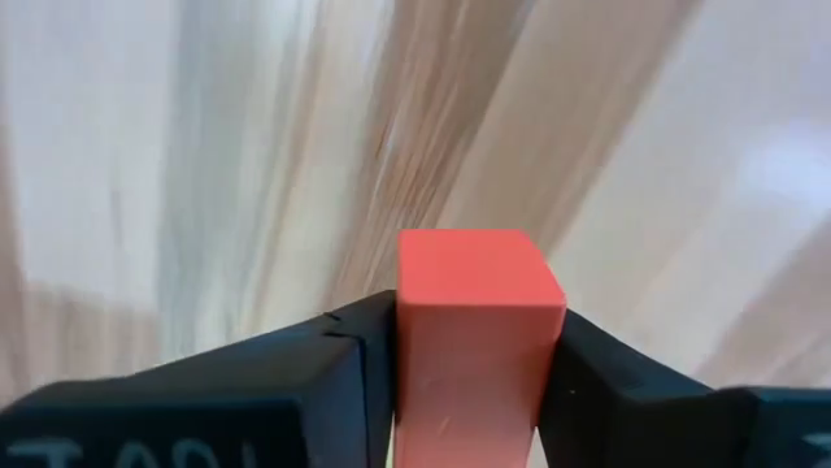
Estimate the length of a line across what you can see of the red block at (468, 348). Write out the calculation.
Actual size ≈ 3.0 cm
Edges: (397, 348), (553, 349)
Size in the image = √((553 - 397)² + (349 - 348)²) = 156 px
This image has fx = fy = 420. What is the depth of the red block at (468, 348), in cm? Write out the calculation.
Depth = focal length × actual size / size in the image = 420 × 3.0 / 156 = 8.1 cm
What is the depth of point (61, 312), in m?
0.158
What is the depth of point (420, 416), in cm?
8.8
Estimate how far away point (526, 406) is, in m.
0.087
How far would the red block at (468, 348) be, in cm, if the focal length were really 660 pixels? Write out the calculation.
Depth = focal length × actual size / size in the image = 660 × 3.0 / 156 = 12.7 cm
